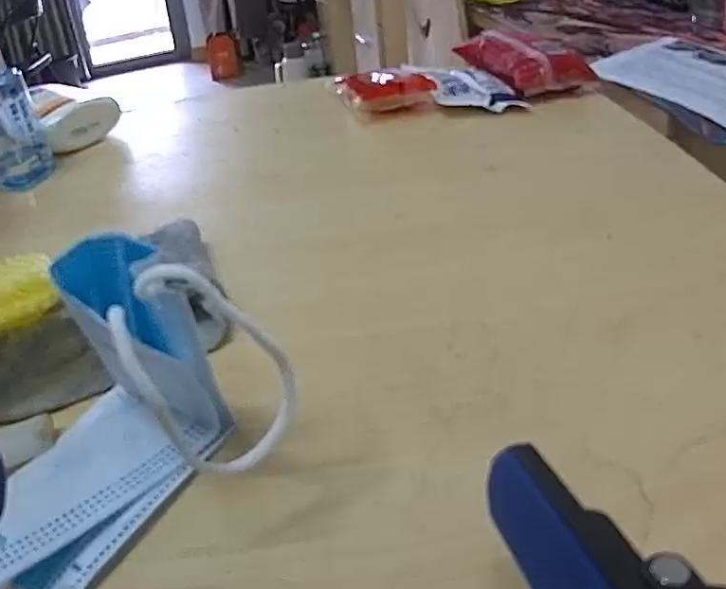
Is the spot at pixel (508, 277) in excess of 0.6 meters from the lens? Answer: No.
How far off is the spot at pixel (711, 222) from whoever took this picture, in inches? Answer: 11.7 inches.
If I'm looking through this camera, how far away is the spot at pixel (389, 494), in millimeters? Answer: 174 millimeters.
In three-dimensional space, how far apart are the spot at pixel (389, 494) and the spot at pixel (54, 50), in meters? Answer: 3.624 meters.
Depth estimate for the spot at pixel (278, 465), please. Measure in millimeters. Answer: 183 millimeters.
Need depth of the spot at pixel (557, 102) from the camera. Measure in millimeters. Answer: 442 millimeters.
